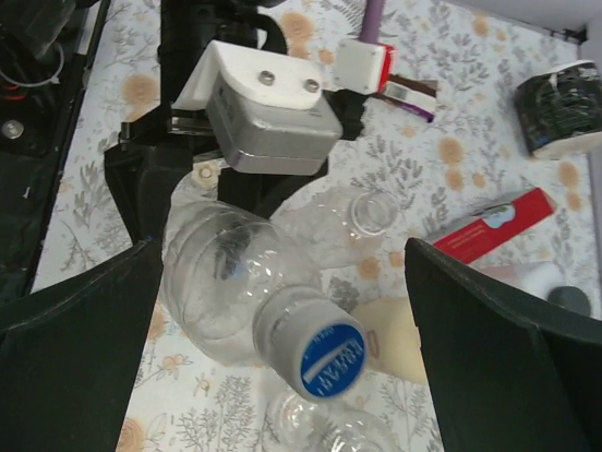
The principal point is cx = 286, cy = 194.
Query: so where's the beige pump soap bottle relative to the camera? x, y, z please, in millimeters, axes x right, y down, z forward.
Result: (93, 114, 395)
Query: Along the camera's axes (x right, y down, z forward), how many millimeters is the black lid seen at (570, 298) from the gripper's fingertips in x, in y, and in z? Make each value positive if it lies on that axis's positive side of the fingertips.
Result: (239, 67, 204)
